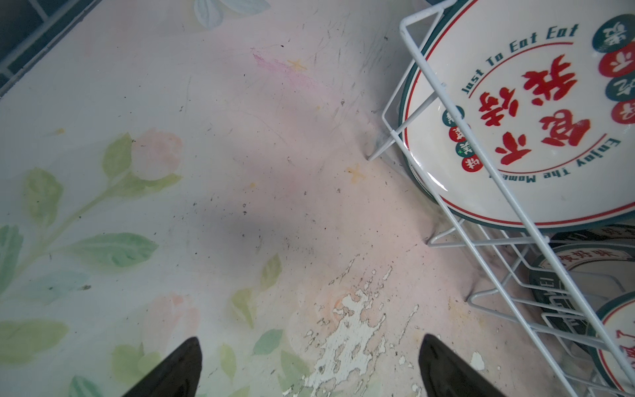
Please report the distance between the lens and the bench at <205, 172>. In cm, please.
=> Roughly 20.5 cm
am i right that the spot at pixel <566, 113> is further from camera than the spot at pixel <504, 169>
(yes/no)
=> No
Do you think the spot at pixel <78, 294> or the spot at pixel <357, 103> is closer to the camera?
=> The spot at pixel <78, 294>
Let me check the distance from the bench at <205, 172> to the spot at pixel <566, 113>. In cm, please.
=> Roughly 29.7 cm
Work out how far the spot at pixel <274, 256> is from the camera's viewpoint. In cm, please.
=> Roughly 20.5 cm
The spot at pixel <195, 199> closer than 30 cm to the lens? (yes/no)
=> Yes
